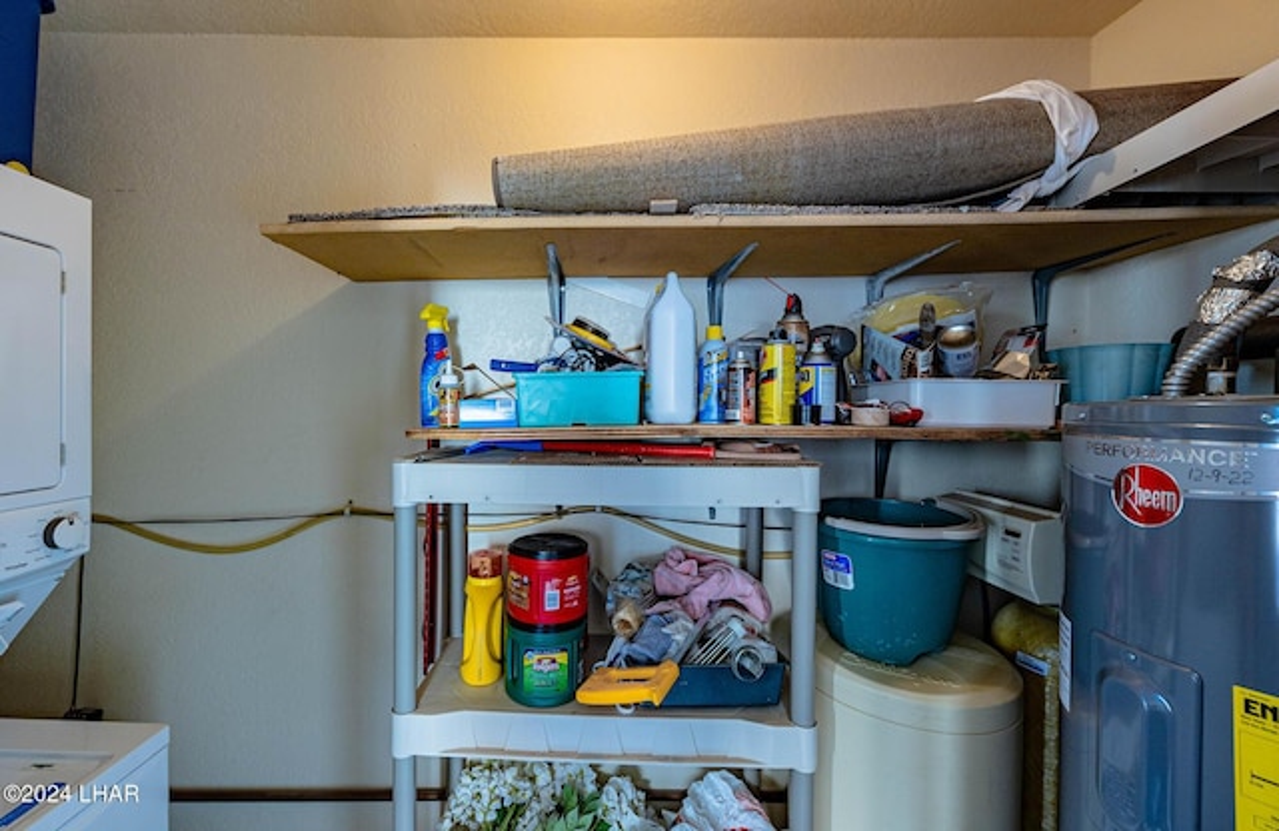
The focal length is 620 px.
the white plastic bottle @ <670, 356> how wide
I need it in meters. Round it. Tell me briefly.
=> 0.1 meters or so.
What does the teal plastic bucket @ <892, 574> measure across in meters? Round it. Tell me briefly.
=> I'd put it at 0.3 meters.
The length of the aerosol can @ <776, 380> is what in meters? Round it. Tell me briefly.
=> I'd put the aerosol can @ <776, 380> at 0.2 meters.
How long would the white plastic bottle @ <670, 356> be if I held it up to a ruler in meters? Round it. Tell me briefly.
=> Around 0.3 meters, longest side.
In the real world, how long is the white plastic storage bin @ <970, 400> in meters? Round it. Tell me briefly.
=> Around 0.4 meters, longest side.
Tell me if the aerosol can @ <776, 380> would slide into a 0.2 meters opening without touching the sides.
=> yes
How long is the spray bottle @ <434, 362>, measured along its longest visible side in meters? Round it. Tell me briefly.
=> It measures roughly 0.3 meters.
